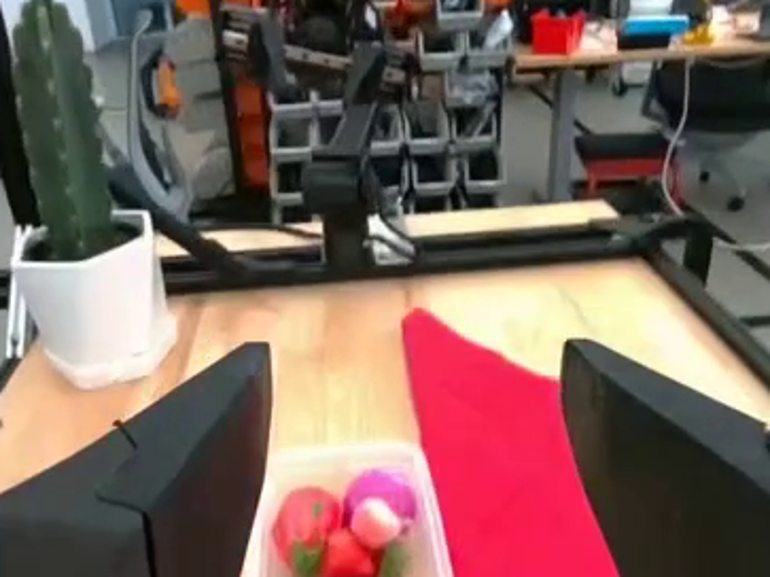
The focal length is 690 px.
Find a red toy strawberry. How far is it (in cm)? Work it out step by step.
Position in the image: (310, 510)
Opposite edges: (288, 565), (322, 490)
Apparent size = √((322 − 288)² + (565 − 490)²) = 82 px
True size ≈ 5.7 cm
Depth = focal length × true size ÷ apparent size = 690 × 5.7 ÷ 82 = 48.0 cm
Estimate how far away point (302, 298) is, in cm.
81.0
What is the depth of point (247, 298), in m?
0.818
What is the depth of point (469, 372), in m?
0.646
